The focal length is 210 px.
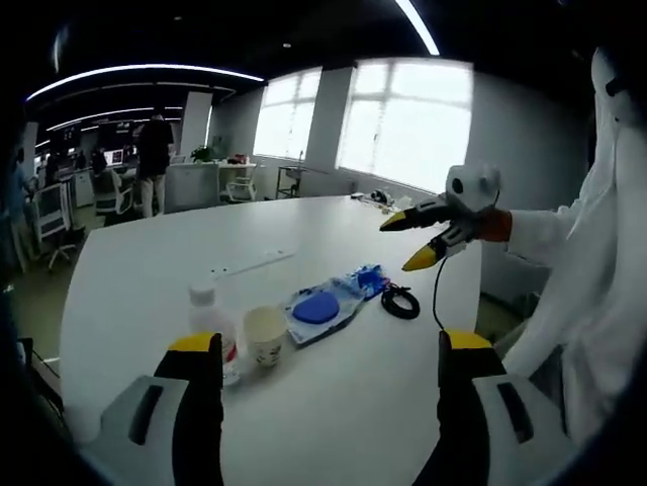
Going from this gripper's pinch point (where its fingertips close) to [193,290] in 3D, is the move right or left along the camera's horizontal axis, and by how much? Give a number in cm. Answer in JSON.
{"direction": "left", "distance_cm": 13.7}

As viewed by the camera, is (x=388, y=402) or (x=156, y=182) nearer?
(x=388, y=402)

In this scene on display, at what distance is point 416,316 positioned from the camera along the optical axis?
18.30 inches

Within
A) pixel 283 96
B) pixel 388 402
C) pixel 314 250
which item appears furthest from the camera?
pixel 283 96

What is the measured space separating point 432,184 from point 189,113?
19.040ft

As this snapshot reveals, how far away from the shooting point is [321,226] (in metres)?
0.97

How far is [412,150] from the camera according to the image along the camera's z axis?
7.513ft

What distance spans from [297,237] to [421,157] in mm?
2128

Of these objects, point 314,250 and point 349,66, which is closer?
point 314,250

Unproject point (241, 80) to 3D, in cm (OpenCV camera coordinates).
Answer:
(-215.1, -386.8, 370.5)

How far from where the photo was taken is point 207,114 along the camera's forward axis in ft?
14.13

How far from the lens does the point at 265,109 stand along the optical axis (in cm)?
385.1

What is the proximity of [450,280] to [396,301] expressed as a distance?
0.984ft

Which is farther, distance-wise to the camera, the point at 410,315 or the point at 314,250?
the point at 314,250

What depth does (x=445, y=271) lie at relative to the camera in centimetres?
73.4

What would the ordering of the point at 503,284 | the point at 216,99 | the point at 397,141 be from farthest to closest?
the point at 216,99 > the point at 397,141 > the point at 503,284

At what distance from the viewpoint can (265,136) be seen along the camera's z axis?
3.98 metres

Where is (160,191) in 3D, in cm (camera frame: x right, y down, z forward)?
(-205.1, -59.6, 190.8)

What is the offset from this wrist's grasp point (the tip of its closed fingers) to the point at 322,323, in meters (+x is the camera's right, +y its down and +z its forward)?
(-0.012, 0.113, 0.280)

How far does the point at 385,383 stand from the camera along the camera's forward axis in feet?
0.96

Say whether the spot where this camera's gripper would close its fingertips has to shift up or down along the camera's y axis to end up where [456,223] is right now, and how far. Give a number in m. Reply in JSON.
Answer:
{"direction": "up", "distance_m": 0.077}

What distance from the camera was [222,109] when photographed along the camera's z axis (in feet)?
16.34

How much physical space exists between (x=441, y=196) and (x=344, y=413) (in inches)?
14.73

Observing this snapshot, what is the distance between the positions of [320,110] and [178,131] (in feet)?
14.01

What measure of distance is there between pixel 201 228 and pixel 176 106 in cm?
624.3

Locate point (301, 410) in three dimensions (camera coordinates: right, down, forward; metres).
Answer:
(-0.041, 0.240, 0.230)

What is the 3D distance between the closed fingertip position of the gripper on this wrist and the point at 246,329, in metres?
0.20
